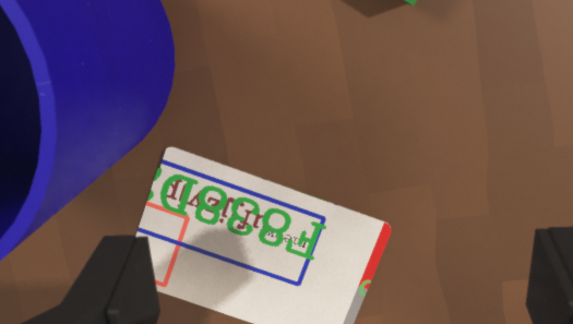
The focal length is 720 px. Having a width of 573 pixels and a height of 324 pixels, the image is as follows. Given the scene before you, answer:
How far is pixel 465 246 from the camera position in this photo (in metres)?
0.259

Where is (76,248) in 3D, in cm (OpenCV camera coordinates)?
(-7.6, 3.1, 26.9)

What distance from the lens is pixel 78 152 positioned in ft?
0.529

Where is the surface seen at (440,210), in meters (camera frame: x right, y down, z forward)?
(0.055, 0.017, 0.256)

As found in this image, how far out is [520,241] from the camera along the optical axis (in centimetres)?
25.7

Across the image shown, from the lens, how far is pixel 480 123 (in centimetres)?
24.7

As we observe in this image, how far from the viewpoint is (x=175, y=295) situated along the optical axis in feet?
0.886

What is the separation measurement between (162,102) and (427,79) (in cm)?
9.0

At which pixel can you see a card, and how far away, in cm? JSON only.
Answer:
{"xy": [259, 249], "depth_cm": 26.3}

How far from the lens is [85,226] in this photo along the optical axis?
0.266 m

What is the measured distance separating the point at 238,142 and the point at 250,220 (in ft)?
0.095

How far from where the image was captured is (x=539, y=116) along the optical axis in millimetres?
245

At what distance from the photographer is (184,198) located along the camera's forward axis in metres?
0.260
